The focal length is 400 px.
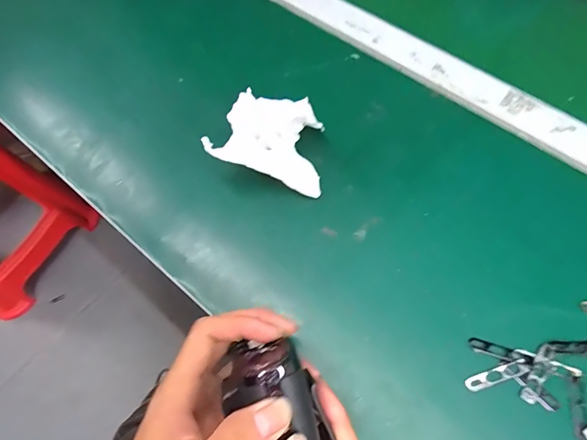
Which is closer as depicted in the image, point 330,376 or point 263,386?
point 263,386

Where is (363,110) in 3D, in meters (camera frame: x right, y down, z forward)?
(0.068, -0.107, 0.388)

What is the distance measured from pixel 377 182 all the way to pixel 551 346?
7.09 inches

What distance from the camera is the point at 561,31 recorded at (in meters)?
0.776

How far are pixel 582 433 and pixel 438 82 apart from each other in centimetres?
31.4

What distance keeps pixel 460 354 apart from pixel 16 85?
2.314 feet

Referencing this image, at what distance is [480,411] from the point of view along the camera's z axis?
27.1 centimetres

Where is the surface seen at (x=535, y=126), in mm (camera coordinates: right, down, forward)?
(225, -87, 367)

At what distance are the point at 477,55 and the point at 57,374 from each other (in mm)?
1317

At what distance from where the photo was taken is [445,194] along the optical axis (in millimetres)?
345

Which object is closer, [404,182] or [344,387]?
[344,387]

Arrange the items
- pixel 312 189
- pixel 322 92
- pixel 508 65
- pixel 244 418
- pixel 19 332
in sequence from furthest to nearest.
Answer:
pixel 19 332 > pixel 508 65 > pixel 322 92 > pixel 312 189 > pixel 244 418

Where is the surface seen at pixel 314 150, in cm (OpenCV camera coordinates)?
(1.9, -6.2, 35.6)

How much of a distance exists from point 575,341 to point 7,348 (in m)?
1.207

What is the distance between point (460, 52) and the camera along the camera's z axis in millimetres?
872

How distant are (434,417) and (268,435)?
13.8 centimetres

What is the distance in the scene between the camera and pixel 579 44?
30.36 inches

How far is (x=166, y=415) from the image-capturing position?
209 mm

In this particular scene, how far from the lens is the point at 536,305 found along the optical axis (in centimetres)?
30.1

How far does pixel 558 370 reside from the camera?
0.276m

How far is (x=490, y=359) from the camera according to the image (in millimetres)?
283

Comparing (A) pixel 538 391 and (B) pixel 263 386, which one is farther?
(A) pixel 538 391

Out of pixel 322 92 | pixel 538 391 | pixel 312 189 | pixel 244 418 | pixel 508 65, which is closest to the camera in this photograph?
pixel 244 418
